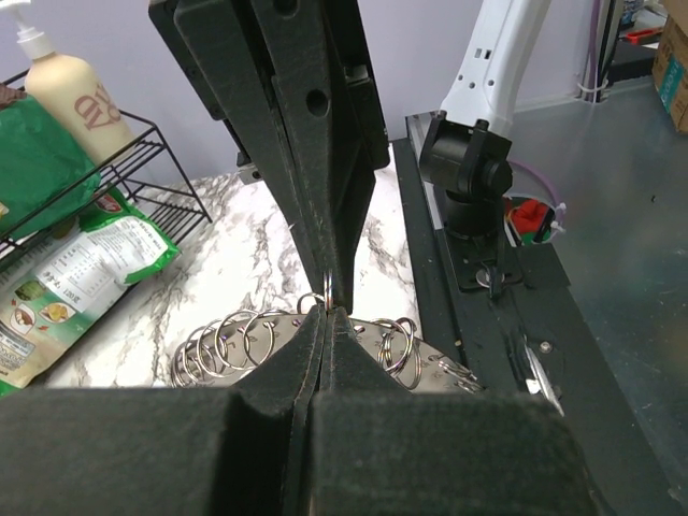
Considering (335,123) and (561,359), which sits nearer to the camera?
(335,123)

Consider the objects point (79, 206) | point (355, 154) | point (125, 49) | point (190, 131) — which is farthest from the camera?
point (190, 131)

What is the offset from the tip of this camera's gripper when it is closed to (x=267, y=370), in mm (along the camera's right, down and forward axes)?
(-10, 4, -60)

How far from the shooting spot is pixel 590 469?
12.72 inches

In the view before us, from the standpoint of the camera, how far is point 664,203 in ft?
1.625

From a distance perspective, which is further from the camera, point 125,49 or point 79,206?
point 125,49

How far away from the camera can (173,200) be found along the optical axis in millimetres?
728

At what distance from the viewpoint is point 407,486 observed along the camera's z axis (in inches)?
1.14

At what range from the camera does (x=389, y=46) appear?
0.654 meters

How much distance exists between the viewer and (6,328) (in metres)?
0.450

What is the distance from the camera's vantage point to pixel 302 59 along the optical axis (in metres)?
0.141

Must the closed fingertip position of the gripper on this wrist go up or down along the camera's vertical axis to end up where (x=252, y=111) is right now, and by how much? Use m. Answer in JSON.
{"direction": "up", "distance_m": 0.074}

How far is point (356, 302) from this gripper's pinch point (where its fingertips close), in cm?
34.3

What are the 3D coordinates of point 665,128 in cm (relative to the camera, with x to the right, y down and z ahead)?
(45.0, -19.0, 58.7)

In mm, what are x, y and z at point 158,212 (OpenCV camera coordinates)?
(-316, -85, 704)

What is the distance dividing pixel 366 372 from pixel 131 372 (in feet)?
1.587

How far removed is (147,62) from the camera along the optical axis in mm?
661

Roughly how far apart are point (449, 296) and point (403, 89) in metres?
0.401

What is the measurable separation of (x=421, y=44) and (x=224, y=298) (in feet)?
1.597

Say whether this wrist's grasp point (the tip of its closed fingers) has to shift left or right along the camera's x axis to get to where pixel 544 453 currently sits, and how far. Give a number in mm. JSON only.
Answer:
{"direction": "right", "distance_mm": 21}

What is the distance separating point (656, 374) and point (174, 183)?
796 mm

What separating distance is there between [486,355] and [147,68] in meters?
0.658

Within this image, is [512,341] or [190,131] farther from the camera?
[190,131]

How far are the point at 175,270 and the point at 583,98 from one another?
2.273 feet

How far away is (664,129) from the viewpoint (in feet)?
1.921

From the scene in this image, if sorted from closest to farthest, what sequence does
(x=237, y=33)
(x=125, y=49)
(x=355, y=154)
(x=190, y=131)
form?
(x=237, y=33) → (x=355, y=154) → (x=125, y=49) → (x=190, y=131)

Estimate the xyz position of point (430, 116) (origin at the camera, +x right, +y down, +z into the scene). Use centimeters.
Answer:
(14.8, -26.0, 74.4)
